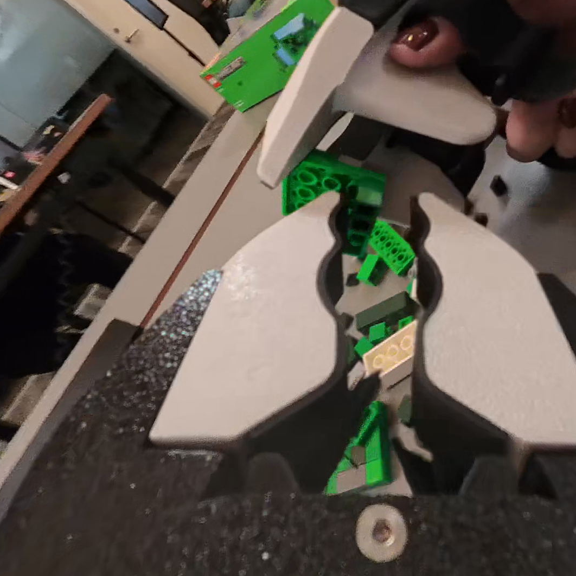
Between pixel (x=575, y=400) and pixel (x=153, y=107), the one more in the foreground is pixel (x=575, y=400).
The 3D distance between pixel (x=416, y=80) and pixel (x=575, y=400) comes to 100 mm.
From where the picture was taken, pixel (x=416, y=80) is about 121 mm away.
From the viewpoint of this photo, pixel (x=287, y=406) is 72 mm away.
